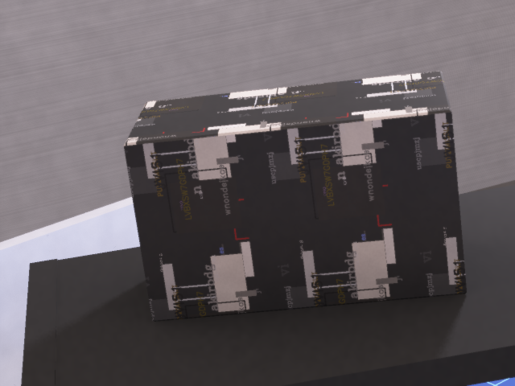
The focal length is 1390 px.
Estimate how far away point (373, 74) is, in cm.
381.3
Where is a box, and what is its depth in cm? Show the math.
Location: (298, 197)
Opposite edges: (134, 211), (457, 181)
Span in pixels = √((457 − 134)² + (211 − 181)²) = 324 px
True span ≈ 12.5 cm
Depth = focal length × true span / span in pixels = 1390 × 12.5 / 324 = 53.6 cm
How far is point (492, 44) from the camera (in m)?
3.926
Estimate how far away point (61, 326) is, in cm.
56.4
